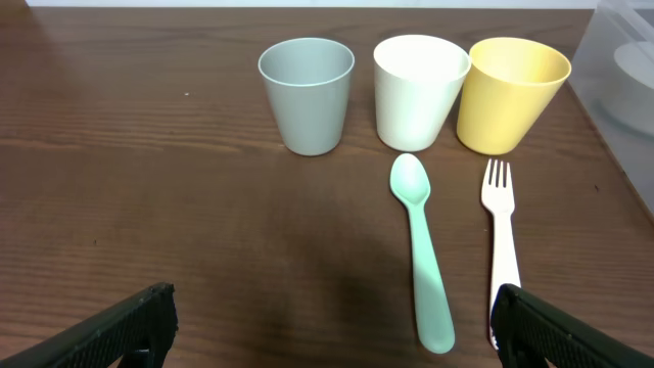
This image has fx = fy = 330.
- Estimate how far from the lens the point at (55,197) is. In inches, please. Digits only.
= 11.2
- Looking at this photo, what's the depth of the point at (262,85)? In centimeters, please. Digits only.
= 39.5
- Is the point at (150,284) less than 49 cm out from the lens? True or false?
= true
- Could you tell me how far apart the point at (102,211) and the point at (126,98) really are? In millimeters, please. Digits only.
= 169
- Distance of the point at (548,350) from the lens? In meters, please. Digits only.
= 0.071
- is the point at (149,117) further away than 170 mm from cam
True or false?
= true
